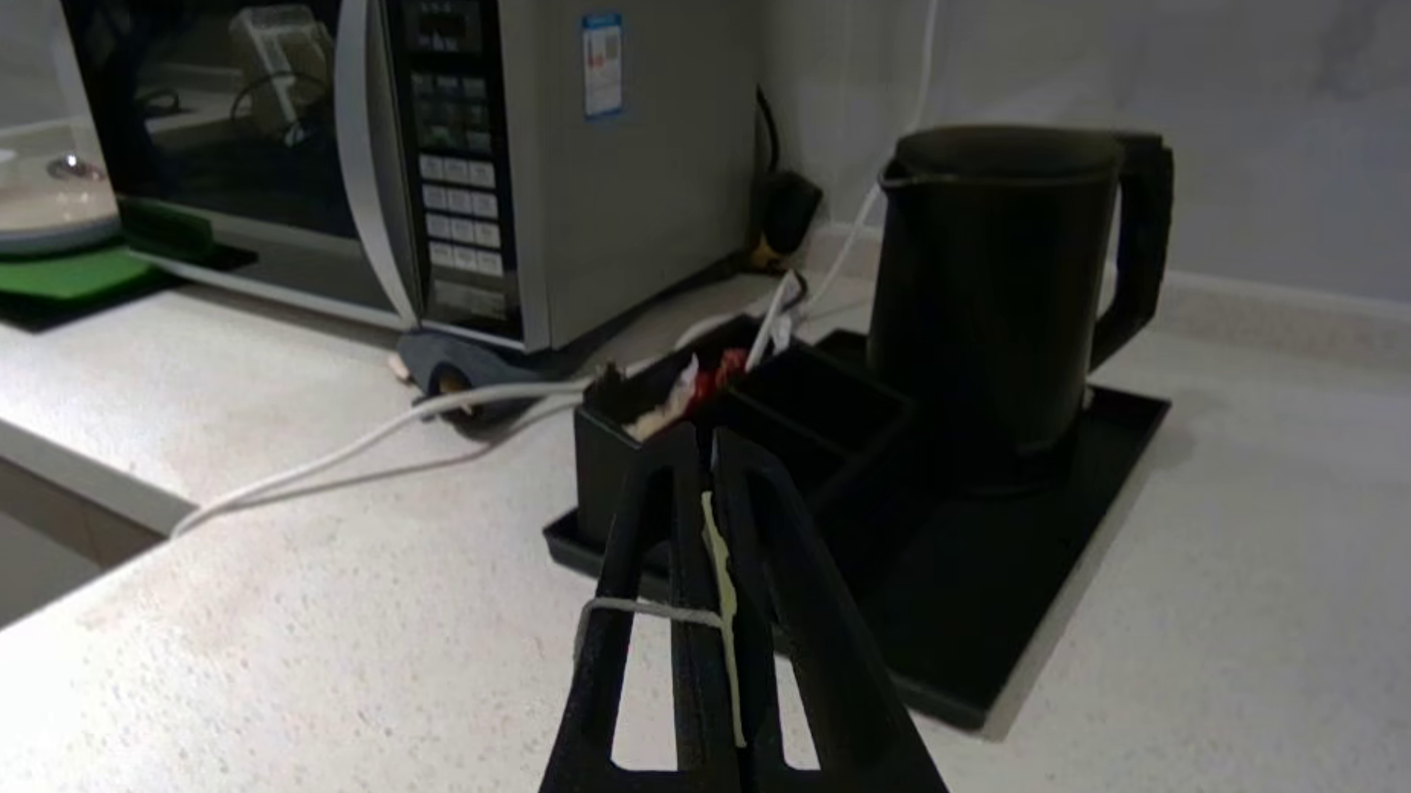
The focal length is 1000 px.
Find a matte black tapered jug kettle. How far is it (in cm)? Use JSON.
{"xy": [987, 331], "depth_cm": 53.1}
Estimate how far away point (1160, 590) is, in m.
0.50
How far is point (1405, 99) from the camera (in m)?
0.66
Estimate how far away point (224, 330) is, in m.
0.84
